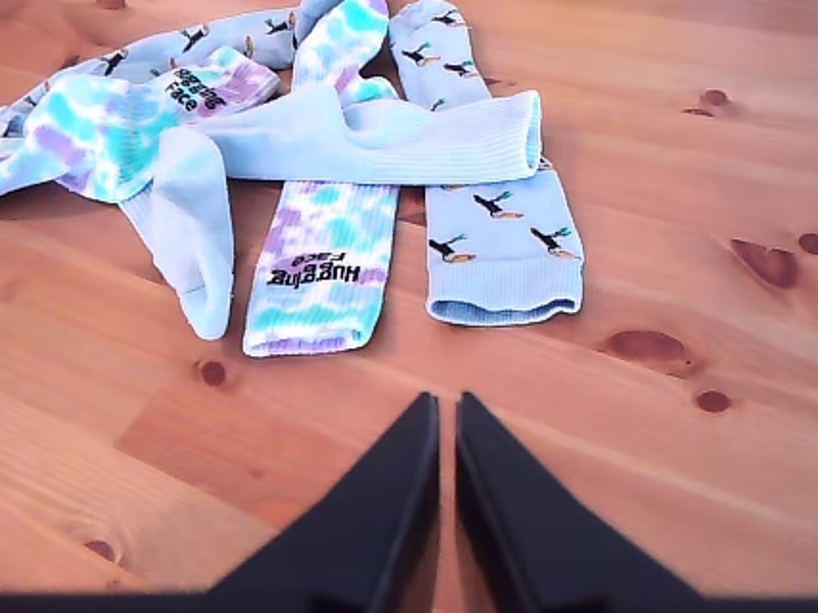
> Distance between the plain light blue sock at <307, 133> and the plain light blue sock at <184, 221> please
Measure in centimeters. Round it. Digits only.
9
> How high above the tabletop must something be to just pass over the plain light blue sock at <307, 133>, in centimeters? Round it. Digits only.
4
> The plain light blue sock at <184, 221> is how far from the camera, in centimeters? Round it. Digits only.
49
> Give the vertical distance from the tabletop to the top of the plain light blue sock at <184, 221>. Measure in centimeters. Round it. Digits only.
4
